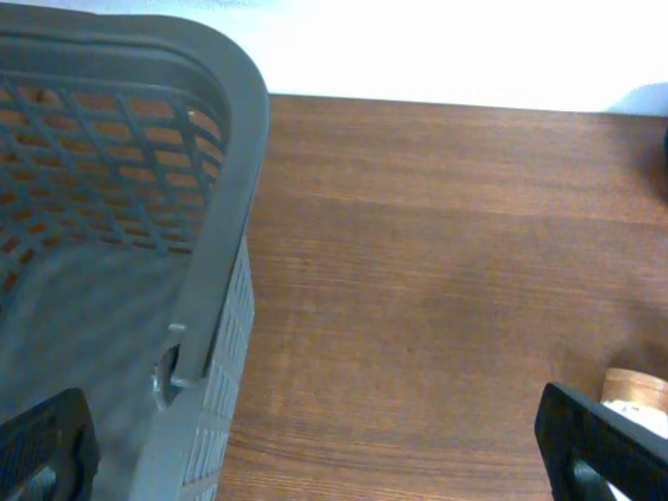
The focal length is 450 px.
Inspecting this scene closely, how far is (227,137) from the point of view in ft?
0.640

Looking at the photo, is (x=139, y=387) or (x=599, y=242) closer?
(x=139, y=387)

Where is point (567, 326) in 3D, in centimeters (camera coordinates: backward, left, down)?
(-44.8, -22.8, 7.4)

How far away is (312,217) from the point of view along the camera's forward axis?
19.64 inches

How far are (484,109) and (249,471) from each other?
0.480 m

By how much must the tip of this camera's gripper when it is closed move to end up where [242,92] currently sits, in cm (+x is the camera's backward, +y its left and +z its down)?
(-10.9, 3.7, -10.6)

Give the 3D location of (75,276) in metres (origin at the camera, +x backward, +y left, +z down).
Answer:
(-0.454, 0.266, 0.027)

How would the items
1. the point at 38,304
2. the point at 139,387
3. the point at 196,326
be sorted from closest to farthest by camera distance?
1. the point at 196,326
2. the point at 139,387
3. the point at 38,304

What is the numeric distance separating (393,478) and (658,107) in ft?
1.696

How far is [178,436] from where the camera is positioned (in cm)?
15.2

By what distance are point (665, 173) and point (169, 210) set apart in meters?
0.539

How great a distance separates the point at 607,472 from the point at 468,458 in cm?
36.6

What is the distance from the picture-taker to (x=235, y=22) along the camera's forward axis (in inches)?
19.24

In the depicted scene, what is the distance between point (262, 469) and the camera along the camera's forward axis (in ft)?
1.288

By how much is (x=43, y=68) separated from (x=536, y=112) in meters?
0.521

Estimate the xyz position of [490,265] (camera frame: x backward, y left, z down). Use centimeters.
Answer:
(-47.5, -16.2, 1.5)

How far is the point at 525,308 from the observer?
45.5 cm

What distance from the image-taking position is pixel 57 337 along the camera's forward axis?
0.428 m

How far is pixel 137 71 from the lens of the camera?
0.232 metres

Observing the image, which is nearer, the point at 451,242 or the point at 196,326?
the point at 196,326

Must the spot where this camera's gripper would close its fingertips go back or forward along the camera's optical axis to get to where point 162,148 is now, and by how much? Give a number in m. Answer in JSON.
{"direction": "forward", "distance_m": 0.196}

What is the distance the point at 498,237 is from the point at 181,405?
41.1 centimetres

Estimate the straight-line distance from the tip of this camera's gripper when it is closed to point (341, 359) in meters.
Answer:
0.346

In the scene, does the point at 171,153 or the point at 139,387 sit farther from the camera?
the point at 139,387

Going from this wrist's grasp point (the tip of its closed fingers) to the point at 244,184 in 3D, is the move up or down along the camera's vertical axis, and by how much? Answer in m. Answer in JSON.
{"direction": "up", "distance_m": 0.061}

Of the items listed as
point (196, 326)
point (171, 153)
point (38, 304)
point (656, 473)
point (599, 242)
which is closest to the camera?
point (656, 473)

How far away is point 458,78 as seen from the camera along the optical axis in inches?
20.95
